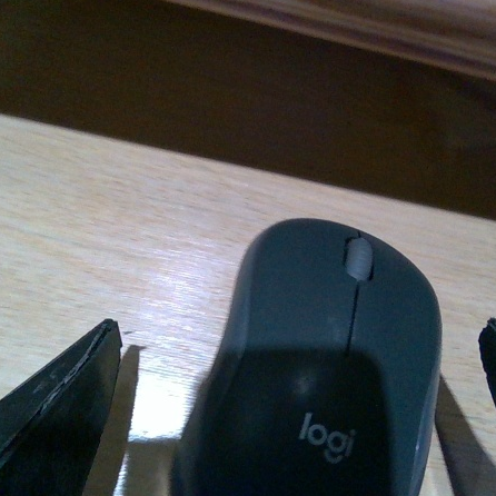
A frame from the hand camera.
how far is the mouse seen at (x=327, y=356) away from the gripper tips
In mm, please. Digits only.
9
